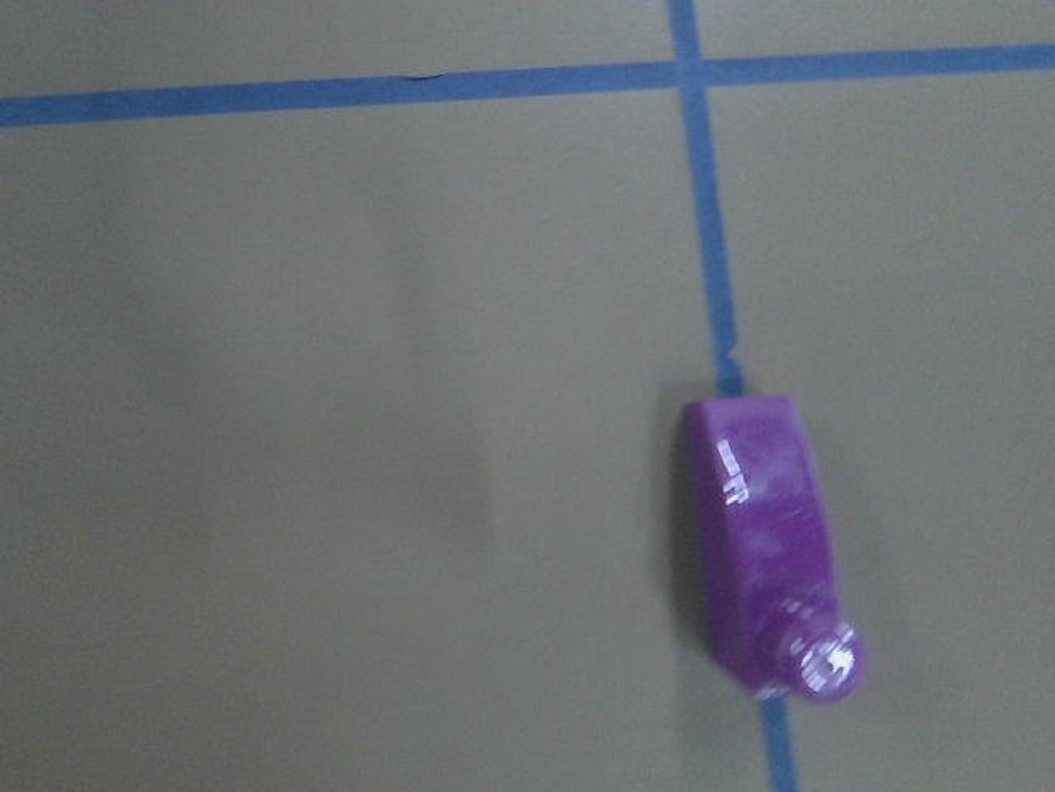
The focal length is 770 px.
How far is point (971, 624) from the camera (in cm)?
27.6
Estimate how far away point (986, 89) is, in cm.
28.6
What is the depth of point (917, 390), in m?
0.279
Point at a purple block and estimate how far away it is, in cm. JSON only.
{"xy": [782, 639], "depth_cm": 23.4}
